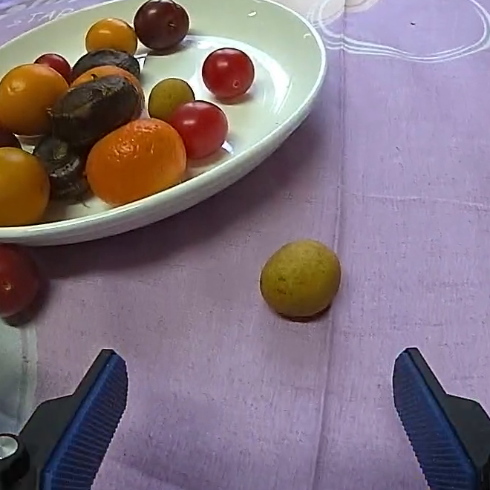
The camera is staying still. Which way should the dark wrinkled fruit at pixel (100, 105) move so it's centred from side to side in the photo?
right
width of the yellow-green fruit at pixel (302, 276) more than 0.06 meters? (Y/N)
N
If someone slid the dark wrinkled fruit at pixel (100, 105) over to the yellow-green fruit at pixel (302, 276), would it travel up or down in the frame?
down
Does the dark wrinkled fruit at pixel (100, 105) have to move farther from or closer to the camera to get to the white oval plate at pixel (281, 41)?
farther
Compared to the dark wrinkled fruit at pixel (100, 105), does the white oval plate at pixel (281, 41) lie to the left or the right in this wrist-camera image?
right
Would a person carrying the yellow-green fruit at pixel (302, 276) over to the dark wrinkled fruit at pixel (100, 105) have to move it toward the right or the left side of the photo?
left
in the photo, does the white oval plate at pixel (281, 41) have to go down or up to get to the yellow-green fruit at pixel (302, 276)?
down
